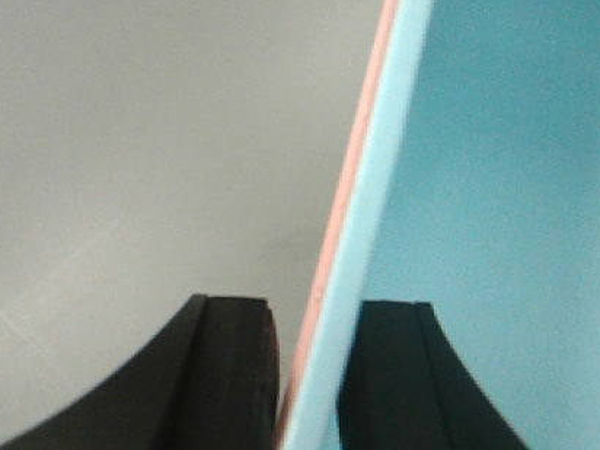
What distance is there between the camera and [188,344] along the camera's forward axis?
3.89 inches

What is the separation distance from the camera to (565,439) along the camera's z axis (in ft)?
0.654

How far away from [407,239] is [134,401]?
0.140 metres

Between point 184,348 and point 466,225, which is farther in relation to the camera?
point 466,225

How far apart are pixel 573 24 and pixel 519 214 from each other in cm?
6.0

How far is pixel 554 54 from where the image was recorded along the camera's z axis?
0.200 metres

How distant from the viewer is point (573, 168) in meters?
0.191

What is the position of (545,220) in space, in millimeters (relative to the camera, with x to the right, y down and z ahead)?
(64, -1, 188)

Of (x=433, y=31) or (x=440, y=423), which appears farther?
(x=433, y=31)

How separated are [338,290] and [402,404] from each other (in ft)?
0.058

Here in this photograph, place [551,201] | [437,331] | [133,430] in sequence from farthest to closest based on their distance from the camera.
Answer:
[551,201], [437,331], [133,430]

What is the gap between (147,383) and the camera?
0.087 m

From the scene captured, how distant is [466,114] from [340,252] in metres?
0.117

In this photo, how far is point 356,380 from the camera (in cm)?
9.5

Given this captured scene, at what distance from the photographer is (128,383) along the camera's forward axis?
0.289 ft

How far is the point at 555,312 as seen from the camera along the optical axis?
0.187 metres

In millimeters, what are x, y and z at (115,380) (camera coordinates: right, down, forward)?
(-23, 19, 90)
